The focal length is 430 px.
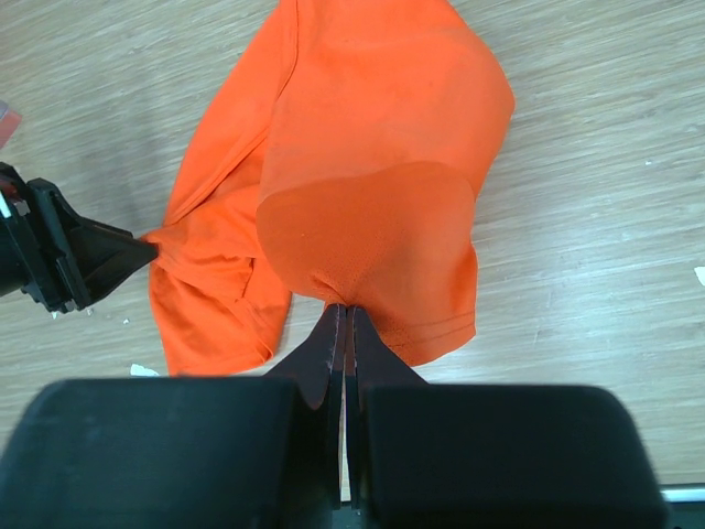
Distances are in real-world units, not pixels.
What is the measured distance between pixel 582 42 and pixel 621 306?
0.655ft

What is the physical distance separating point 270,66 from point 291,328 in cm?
22.9

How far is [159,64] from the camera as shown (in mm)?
409

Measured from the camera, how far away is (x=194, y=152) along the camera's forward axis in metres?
0.386

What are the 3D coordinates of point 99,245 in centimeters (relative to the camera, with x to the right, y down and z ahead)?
(-20.0, -1.5, 33.6)

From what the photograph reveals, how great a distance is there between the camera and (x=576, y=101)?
0.321 meters

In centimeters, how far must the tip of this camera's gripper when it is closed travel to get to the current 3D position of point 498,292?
22.7

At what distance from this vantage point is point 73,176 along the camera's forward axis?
442mm

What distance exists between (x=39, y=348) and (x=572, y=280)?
536 millimetres

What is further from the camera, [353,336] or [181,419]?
[353,336]

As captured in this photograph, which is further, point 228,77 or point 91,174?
point 91,174

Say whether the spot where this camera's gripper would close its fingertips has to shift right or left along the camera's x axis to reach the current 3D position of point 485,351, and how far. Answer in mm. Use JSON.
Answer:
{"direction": "right", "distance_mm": 109}

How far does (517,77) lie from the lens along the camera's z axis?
13.01 inches

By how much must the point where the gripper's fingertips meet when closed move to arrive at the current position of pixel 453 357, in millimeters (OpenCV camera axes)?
(85, 59, 206)

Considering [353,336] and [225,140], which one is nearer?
[353,336]

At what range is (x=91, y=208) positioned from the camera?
438 millimetres

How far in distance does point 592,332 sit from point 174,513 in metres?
0.359

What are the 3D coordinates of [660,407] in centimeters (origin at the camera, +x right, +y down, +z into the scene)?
(22.9, 10.7, 32.0)

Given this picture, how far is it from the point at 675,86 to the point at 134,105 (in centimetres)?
45.9

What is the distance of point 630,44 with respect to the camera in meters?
0.310

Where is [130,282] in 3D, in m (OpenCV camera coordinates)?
(-0.225, 0.019, 0.431)

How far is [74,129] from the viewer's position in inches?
17.23

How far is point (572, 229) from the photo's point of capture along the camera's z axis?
1.074 ft

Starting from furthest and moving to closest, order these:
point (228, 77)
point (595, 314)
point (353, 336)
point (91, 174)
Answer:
1. point (91, 174)
2. point (228, 77)
3. point (595, 314)
4. point (353, 336)

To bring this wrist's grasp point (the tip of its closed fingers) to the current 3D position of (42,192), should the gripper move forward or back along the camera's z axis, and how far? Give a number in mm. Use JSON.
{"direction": "forward", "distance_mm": 131}

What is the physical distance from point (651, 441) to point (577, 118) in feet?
0.820

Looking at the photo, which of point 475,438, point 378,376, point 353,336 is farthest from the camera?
point 353,336
